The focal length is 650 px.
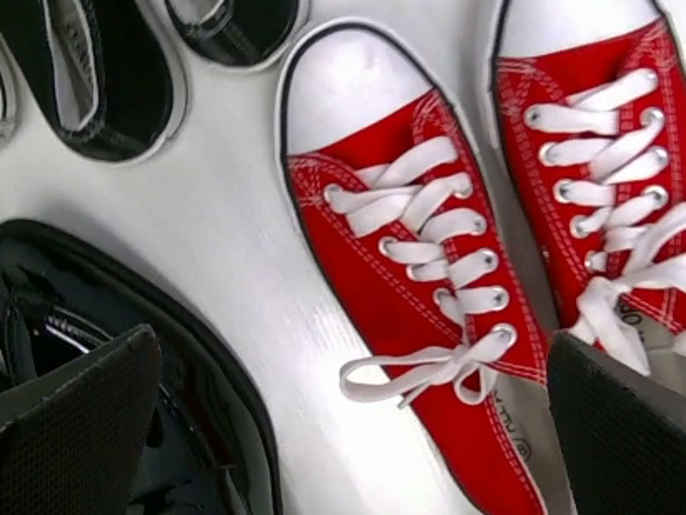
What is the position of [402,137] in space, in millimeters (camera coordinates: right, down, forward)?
(24, -49, 269)

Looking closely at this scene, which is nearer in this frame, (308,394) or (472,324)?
(472,324)

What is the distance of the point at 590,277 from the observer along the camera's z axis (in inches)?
10.24

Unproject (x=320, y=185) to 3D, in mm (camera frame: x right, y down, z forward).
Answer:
(-9, -30, 279)

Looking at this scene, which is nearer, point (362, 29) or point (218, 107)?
point (362, 29)

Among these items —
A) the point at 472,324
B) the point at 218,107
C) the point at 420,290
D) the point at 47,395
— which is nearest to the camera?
the point at 47,395

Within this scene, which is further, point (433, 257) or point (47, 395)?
point (433, 257)

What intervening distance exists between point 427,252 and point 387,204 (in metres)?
0.026

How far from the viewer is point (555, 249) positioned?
262 mm

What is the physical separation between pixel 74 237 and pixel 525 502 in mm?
233

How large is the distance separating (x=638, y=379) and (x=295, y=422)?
0.240 metres

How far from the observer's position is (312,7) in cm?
30.6

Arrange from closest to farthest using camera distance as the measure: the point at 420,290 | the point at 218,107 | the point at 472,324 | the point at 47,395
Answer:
the point at 47,395, the point at 472,324, the point at 420,290, the point at 218,107

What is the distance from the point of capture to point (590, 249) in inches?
10.28

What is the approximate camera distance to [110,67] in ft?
0.841

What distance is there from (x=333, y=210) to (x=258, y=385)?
4.25 inches

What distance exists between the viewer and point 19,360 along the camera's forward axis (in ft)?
0.943

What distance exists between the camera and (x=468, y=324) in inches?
10.13

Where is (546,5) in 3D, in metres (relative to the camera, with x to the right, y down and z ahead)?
(0.081, -0.100, 0.257)

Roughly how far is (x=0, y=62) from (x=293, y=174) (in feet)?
0.479

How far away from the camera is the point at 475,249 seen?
0.256 metres

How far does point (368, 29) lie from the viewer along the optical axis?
267 mm

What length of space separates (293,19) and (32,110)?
0.139 metres
